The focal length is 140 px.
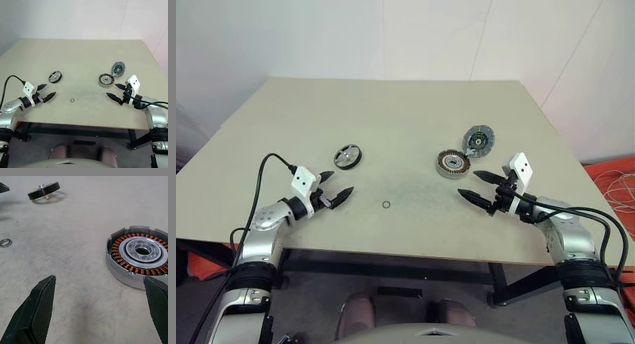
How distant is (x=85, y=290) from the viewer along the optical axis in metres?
0.16

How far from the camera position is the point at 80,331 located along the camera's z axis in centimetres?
12.8

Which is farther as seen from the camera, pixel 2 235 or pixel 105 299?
pixel 2 235

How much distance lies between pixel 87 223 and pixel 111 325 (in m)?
0.18

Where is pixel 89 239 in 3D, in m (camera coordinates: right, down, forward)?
(0.009, -0.033, 0.223)

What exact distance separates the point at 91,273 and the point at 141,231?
3.60 inches

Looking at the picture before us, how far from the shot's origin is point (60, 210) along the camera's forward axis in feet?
0.99

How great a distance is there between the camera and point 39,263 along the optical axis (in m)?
0.19

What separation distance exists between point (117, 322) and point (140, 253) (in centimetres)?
9.0

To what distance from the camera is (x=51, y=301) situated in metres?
0.09

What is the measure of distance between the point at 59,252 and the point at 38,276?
0.05m

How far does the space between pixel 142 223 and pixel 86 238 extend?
0.11 meters

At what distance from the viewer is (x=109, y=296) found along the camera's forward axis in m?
0.15

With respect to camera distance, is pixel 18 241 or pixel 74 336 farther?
pixel 18 241

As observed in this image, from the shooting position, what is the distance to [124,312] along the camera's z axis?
0.452ft

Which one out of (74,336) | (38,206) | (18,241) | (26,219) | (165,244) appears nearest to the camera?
(74,336)

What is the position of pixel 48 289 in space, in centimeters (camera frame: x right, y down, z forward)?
(-2.2, 1.9, 8.8)

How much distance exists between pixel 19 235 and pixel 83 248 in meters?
0.12

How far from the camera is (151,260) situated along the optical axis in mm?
151

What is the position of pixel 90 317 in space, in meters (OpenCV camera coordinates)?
(0.006, 0.057, 0.137)

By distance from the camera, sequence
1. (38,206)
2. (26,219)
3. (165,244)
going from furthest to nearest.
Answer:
(38,206) > (26,219) > (165,244)

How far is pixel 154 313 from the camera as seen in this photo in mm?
86

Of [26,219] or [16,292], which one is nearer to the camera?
[16,292]
